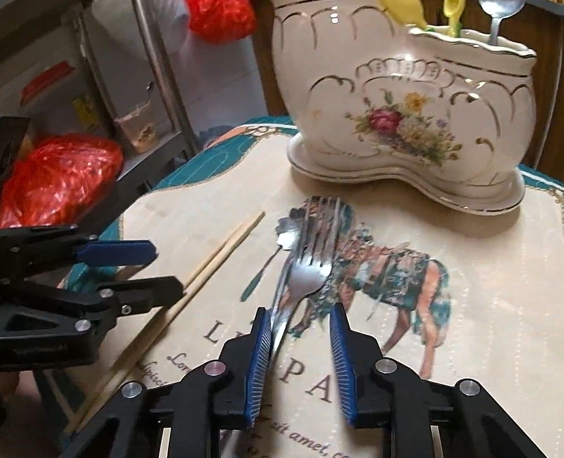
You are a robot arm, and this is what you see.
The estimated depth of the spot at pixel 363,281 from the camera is 15 centimetres.
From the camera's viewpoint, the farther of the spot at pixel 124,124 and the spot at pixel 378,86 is the spot at pixel 124,124.
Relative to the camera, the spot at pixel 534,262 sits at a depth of 12 centimetres.
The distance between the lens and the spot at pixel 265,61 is 107 centimetres.
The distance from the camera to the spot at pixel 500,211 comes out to 13 centimetres.
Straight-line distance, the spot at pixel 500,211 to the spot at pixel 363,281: 10 centimetres.
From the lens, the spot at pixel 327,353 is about 12 centimetres away.
